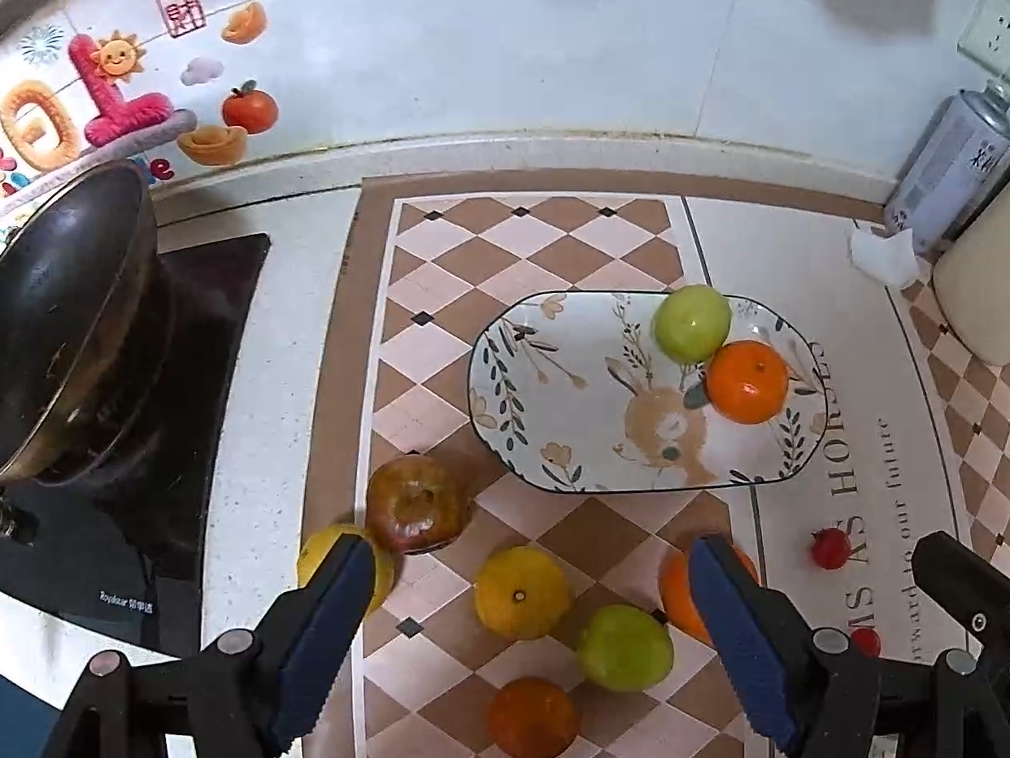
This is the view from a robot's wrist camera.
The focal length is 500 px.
- Suppose a fan blew on the green apple located at <693, 322> from the side that faces away from the centre of the picture. Which way would it get pushed, left or right?
- left
- Suppose the camera faces due south. Is the orange located at <747, 381> on the west or east side of the yellow citrus?
- west
- Pulling a string tight with the orange located at <747, 381> as the anchor and the yellow citrus as the far end, which way does it stretch in the image, left or right?
- left
- To make the centring error on the green apple located at <693, 322> worse, should the camera be rotated right or left?
- left
